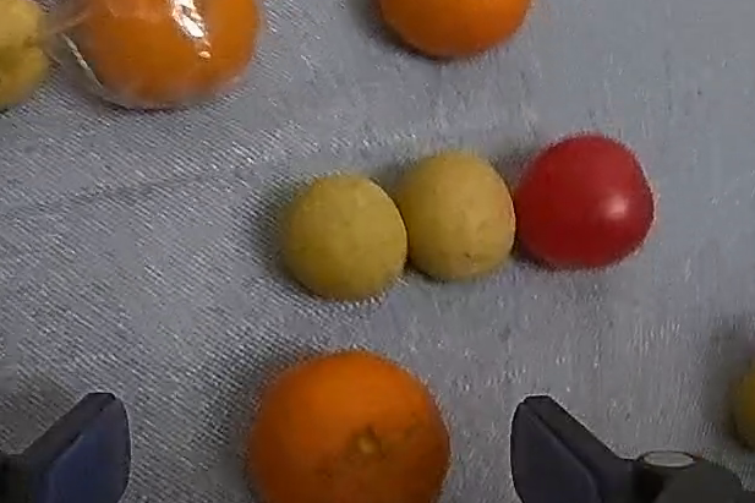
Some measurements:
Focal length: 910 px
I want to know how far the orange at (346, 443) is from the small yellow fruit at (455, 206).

2.3 inches.

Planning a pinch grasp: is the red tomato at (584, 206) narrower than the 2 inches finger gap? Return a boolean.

True

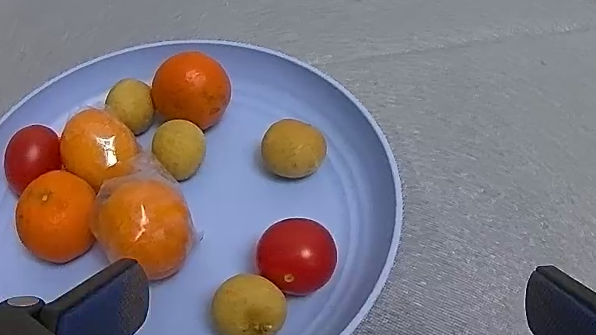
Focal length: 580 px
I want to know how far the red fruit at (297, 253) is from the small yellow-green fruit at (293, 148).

2.2 inches.

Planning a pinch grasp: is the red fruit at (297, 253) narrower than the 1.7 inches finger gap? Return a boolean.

True

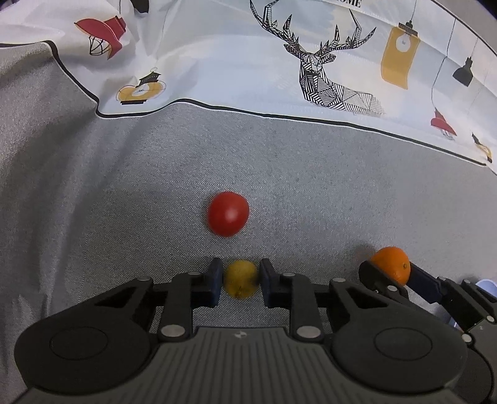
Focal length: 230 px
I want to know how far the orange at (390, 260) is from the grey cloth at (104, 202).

9.8 inches.

